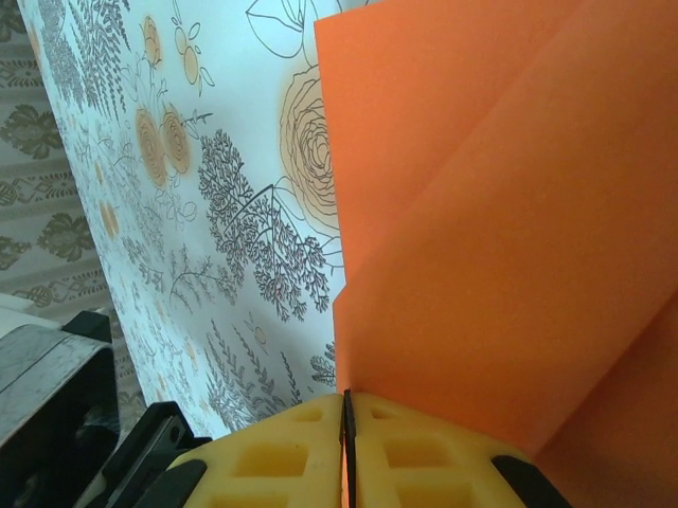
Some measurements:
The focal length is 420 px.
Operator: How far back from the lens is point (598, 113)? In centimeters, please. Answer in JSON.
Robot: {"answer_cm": 5.3}
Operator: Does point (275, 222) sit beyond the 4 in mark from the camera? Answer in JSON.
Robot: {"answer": true}
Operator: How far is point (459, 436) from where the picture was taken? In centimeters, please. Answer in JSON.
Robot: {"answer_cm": 6.8}
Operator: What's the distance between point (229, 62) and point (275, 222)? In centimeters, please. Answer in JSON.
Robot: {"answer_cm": 4.9}
